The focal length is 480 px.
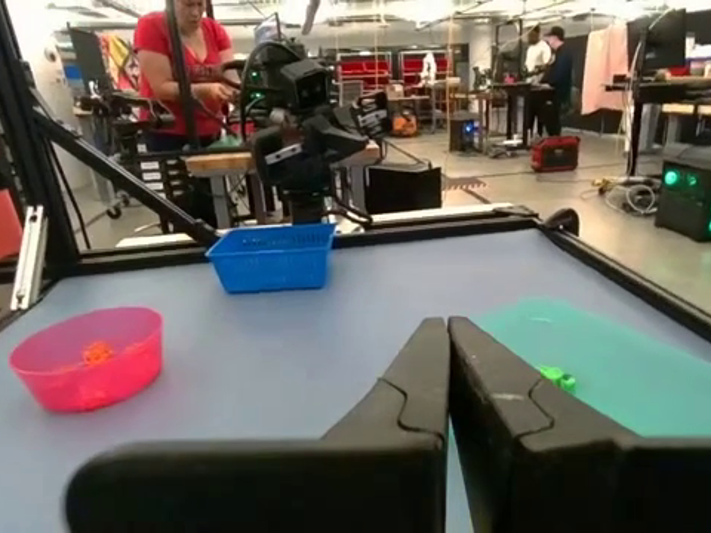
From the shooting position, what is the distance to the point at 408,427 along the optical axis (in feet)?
0.200

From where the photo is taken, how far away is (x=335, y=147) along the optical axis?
0.567 m

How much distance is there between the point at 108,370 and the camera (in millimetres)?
407

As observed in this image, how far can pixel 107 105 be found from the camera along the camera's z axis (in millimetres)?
2323

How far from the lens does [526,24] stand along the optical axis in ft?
16.217

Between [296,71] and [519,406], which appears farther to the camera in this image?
[296,71]

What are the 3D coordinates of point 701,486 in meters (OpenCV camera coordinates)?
(0.026, 0.016, 0.033)

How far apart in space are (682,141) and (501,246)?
3.690 meters

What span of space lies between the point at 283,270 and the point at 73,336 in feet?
0.762

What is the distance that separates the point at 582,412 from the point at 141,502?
5.4 centimetres

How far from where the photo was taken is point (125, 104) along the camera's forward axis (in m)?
2.155

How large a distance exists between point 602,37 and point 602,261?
15.759 ft

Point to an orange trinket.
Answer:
(98, 354)

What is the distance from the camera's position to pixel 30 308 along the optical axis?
63.2 cm

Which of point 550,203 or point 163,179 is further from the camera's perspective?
point 550,203

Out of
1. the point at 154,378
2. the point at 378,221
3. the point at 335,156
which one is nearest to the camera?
the point at 154,378

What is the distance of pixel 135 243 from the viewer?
83.5 cm

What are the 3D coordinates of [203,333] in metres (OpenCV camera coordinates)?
(-0.158, 0.071, 0.521)
